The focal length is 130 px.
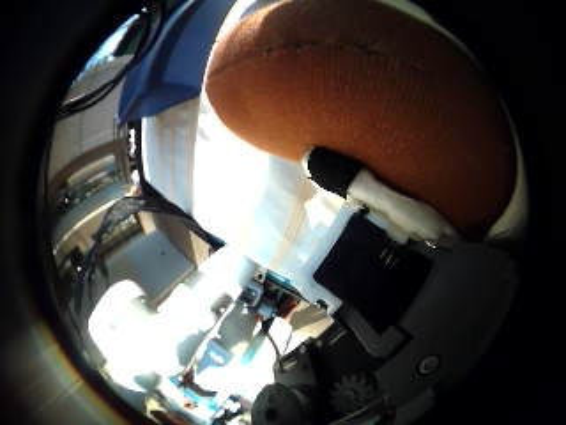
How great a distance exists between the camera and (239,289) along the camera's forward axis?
0.226 meters

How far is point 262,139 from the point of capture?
11.9cm

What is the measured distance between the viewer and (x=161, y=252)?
8.267ft

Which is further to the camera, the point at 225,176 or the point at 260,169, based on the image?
the point at 225,176

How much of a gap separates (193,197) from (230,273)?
156 mm

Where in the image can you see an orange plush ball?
(372,98)

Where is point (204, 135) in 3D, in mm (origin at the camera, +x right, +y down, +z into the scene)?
(-108, -103, 155)

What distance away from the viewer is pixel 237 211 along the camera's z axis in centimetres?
18.5

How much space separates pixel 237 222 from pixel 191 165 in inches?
4.84

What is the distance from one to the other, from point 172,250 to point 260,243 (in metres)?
3.820

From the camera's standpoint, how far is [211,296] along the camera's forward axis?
177 mm

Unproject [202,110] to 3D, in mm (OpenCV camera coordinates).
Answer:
(-109, -136, 140)

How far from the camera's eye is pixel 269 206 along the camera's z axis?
160 millimetres

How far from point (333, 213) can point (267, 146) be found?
0.094 metres

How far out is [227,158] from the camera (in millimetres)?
156

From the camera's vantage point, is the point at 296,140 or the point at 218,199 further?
the point at 218,199

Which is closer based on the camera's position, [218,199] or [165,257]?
[218,199]

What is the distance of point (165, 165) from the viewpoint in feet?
0.741
